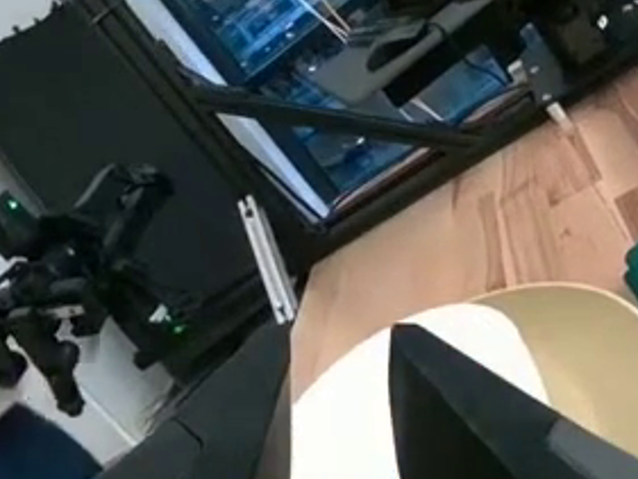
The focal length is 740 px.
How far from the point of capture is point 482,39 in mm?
1176

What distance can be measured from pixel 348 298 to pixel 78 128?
2864 millimetres

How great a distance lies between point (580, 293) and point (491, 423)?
1.161ft

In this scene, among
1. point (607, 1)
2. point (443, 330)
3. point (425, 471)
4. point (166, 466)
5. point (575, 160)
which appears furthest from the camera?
point (607, 1)

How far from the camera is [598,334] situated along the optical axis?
1.282ft

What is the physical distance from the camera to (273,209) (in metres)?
0.83

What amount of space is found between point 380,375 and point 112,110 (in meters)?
3.20

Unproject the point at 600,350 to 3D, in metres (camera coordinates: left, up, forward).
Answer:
(-0.143, -0.057, 0.385)

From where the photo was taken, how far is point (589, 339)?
396 millimetres

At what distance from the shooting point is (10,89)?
3194 millimetres

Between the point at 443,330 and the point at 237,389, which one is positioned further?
the point at 443,330

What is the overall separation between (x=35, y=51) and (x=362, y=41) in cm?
231.7

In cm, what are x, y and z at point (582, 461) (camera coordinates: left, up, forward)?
(-2.4, -2.0, 6.8)

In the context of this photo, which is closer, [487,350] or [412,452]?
[412,452]

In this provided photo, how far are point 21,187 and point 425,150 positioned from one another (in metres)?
2.72

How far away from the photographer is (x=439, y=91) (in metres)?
1.25

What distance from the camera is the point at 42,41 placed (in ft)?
10.98

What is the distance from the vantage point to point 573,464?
6.7 cm

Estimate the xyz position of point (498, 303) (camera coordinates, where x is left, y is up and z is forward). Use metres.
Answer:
(-0.108, -0.038, 0.454)

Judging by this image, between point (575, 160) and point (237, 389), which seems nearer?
point (237, 389)

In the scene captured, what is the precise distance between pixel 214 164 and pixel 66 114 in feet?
8.93

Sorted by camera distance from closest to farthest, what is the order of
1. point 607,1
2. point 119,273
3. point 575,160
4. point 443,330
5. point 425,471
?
1. point 425,471
2. point 443,330
3. point 575,160
4. point 607,1
5. point 119,273

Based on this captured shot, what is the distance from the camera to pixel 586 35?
70.1cm
